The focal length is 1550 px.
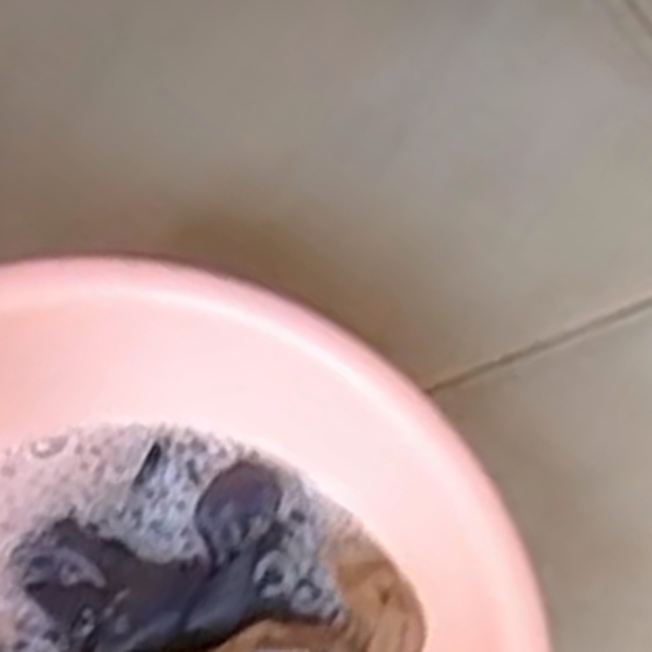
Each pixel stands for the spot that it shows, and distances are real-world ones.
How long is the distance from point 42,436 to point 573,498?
0.925 feet

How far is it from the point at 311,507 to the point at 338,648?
0.223 ft

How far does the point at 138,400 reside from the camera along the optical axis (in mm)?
685

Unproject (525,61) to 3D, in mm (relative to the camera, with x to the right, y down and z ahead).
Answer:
(125, -165, 986)

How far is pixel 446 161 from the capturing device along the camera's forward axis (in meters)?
0.95

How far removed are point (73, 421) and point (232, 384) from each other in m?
0.08

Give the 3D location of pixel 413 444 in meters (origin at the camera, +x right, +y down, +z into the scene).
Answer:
(0.036, 0.049, 0.632)

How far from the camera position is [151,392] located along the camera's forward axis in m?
0.68

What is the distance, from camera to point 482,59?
38.90 inches

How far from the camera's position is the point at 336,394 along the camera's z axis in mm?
648

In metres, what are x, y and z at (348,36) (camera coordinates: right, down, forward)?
(0.015, -0.185, 1.008)

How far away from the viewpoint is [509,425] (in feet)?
2.69

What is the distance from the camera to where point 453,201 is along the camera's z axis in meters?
0.94

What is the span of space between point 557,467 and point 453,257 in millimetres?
152

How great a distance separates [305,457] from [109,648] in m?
0.12

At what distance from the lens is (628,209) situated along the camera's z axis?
3.056ft

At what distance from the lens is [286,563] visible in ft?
2.20
